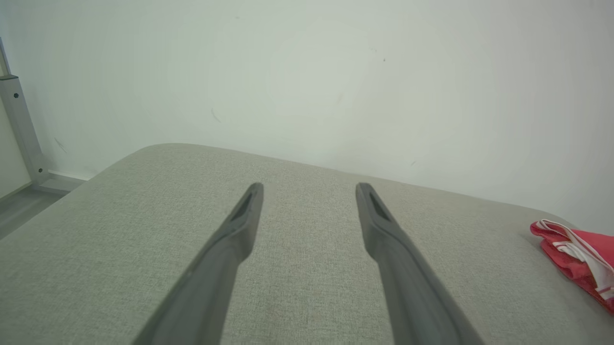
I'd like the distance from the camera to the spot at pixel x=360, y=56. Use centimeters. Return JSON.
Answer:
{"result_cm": 55.1}
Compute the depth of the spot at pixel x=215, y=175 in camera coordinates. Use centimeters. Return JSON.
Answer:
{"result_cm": 38.2}
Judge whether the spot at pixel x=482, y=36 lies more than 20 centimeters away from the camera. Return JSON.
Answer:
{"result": true}
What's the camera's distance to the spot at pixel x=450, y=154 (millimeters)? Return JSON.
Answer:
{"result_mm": 663}
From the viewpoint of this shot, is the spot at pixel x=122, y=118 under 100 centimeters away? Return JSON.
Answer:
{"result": true}
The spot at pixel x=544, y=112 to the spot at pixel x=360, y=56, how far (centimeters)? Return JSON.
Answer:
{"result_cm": 53.9}
